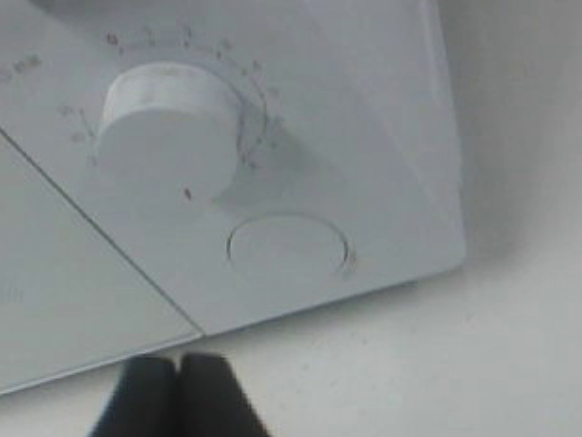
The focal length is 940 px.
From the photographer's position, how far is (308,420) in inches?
12.04

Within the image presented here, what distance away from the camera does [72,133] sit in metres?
0.249

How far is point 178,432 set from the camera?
3.91 inches

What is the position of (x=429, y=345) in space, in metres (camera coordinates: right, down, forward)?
(0.042, 0.039, 0.301)

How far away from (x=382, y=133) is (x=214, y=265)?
7.2cm

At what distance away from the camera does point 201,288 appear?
30.1 centimetres

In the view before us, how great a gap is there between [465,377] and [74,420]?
15.0cm

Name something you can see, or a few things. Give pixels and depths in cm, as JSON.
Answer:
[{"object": "button", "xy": [290, 246], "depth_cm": 28.6}]

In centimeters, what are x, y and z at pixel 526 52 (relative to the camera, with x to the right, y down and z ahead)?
(8.5, -6.1, 35.9)

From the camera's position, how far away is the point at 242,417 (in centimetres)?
10.1

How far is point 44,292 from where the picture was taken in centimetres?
30.2

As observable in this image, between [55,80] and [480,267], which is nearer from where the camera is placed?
[55,80]

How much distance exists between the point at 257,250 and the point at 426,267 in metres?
0.052

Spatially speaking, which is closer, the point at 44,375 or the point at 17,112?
the point at 17,112

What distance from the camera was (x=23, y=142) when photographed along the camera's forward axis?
0.252m

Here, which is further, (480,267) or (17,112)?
(480,267)

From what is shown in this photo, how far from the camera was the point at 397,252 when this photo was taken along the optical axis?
0.950ft

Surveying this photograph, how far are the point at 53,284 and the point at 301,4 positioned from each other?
0.131m
